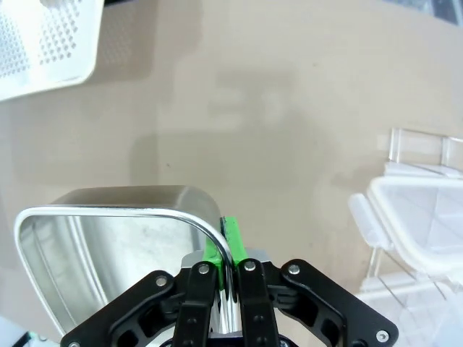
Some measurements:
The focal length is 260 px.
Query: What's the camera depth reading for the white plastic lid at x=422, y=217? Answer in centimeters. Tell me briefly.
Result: The camera is separated from the white plastic lid at x=422, y=217 by 28.7cm.
